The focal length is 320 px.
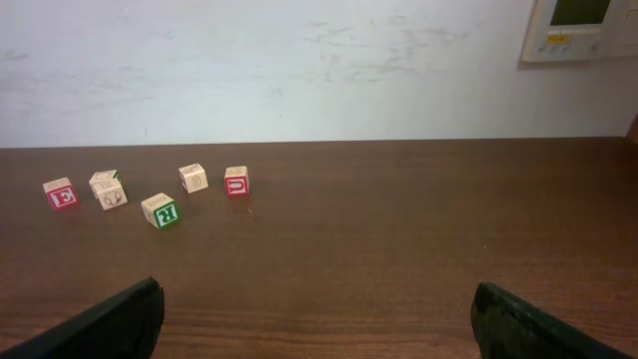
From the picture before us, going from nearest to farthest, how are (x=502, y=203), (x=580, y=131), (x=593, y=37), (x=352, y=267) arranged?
(x=352, y=267)
(x=502, y=203)
(x=593, y=37)
(x=580, y=131)

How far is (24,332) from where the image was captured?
28.2cm

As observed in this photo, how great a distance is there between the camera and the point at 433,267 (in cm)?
33.4

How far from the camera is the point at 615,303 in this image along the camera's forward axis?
290 millimetres

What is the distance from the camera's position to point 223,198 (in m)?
0.462

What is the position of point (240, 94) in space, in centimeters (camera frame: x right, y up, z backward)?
(-13.7, 15.3, -58.7)

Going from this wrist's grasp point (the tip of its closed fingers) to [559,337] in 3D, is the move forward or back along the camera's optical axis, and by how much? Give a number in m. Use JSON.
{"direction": "back", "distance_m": 0.032}

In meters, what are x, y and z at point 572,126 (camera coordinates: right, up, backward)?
(0.489, 0.100, -0.611)

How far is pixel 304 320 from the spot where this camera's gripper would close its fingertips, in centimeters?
21.0

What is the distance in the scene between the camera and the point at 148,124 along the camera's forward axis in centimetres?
61.7

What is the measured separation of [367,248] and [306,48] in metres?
0.357

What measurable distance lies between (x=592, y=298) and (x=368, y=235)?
0.216 metres

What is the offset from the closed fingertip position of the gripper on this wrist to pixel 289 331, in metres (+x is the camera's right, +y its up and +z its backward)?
(-0.023, -0.096, -0.180)

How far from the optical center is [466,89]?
1.892ft

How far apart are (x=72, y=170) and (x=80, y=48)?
0.209 metres

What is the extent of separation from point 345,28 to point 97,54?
0.427 metres

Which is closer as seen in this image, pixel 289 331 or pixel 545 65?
pixel 289 331

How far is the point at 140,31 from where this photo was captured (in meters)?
0.534

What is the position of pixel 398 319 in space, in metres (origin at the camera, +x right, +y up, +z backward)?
(0.072, -0.123, -0.282)

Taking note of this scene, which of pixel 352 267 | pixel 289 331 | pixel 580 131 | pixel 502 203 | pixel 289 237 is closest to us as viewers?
pixel 289 331

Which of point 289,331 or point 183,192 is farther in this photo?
point 183,192

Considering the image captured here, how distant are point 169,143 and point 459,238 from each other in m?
0.544

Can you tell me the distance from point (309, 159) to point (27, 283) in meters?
0.396

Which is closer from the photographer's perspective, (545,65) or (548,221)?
(548,221)

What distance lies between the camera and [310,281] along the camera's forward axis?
1.057 ft

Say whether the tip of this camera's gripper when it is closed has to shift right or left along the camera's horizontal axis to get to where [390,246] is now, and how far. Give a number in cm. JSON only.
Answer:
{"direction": "right", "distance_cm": 8.4}

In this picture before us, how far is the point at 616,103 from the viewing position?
1.927 feet
